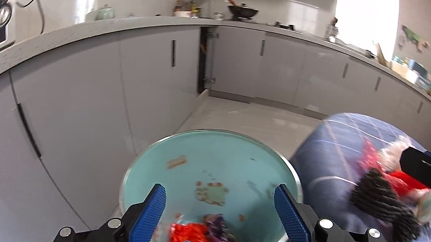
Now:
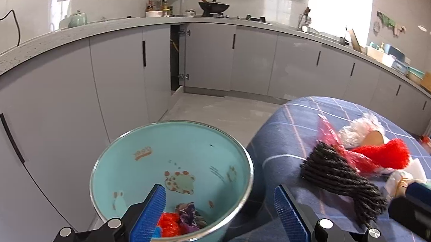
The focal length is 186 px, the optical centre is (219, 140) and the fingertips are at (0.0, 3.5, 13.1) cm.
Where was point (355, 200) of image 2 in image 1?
[394, 226]
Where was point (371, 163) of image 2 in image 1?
[407, 187]
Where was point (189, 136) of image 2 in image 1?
[229, 148]
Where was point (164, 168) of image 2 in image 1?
[197, 178]
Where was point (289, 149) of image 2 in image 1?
[335, 170]
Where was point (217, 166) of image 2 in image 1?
[256, 181]
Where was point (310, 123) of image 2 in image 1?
[350, 143]
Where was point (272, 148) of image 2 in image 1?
[319, 169]
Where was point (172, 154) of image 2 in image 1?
[208, 165]
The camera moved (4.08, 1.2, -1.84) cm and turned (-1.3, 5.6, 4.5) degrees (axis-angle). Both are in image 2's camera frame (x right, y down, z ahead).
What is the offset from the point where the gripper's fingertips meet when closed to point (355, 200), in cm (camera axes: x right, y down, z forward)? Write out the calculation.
In image 1: (394, 226)
Lens distortion: too large to triangulate
Depth by eye ≈ 15.6 cm
Right of the camera ≈ 14.9 cm
Down from the camera ≈ 6.7 cm
Offset = (right, down, depth) - fingertips = (14.9, 6.7, 15.6) - (0.0, 3.5, 13.1) = (14.9, 3.2, 2.5) cm
If I closed now, would that point be between the fingertips? no
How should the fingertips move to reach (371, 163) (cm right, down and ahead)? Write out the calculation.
In image 1: (407, 187)
Lens distortion: too large to triangulate
Depth by eye ≈ 18.8 cm
Right of the camera ≈ 20.7 cm
Down from the camera ≈ 3.1 cm
Offset = (right, down, depth) - fingertips = (20.7, 3.1, 18.8) - (0.0, 3.5, 13.1) = (20.7, -0.4, 5.7) cm
If I closed now, would that point be between the fingertips? no
